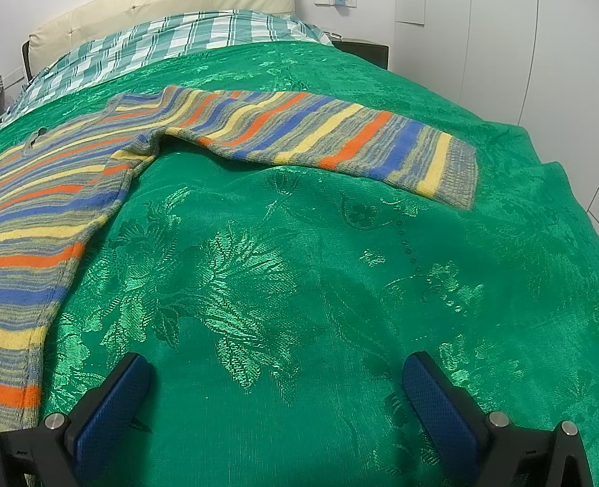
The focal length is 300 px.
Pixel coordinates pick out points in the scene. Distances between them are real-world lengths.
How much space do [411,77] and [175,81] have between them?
1.483m

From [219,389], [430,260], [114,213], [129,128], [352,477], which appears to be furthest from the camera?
[129,128]

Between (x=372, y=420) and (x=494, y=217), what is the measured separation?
13.6 cm

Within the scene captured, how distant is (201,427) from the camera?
83 millimetres

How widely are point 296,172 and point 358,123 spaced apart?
86 mm

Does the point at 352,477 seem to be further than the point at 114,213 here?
No

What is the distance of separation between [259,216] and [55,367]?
0.405 ft

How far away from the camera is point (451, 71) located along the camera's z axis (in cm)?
108.3

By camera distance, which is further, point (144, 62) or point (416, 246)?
point (144, 62)

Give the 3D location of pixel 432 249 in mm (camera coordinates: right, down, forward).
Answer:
(64, 2, 132)

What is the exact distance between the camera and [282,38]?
3.251ft

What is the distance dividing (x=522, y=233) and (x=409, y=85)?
28.8cm

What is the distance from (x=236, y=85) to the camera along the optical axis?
32.9 centimetres

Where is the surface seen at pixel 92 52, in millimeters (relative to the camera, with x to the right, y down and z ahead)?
(-997, -1001, 982)

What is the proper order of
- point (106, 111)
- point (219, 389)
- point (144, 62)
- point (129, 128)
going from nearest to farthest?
point (219, 389) → point (129, 128) → point (106, 111) → point (144, 62)

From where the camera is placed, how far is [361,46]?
122.7cm

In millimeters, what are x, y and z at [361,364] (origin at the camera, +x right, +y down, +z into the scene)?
(23, 44, 101)

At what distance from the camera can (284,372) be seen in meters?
0.099

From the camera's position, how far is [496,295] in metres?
0.116

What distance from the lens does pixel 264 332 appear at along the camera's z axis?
10.9 cm

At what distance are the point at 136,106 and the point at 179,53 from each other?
80.0cm

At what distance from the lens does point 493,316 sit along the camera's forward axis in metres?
0.109

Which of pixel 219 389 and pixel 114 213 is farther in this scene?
pixel 114 213
